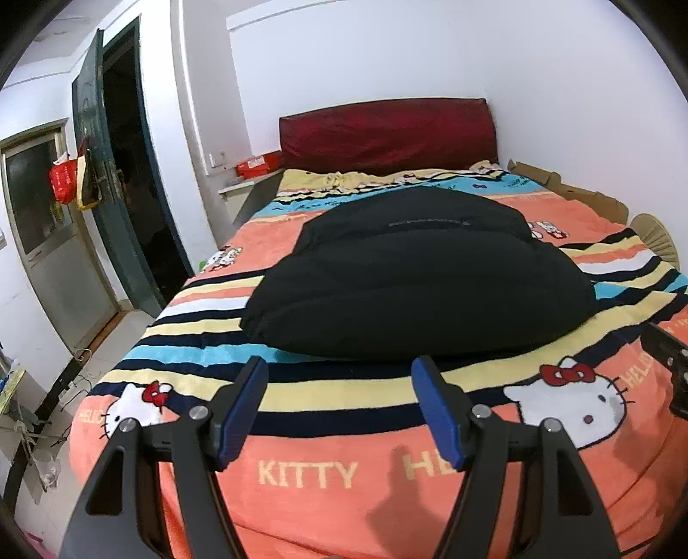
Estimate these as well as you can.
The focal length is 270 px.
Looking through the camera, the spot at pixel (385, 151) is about 147.8 cm away.
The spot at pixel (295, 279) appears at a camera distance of 33.9 cm.
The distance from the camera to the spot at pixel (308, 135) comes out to 148.6 cm.
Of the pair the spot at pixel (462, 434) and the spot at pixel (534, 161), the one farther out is the spot at pixel (534, 161).
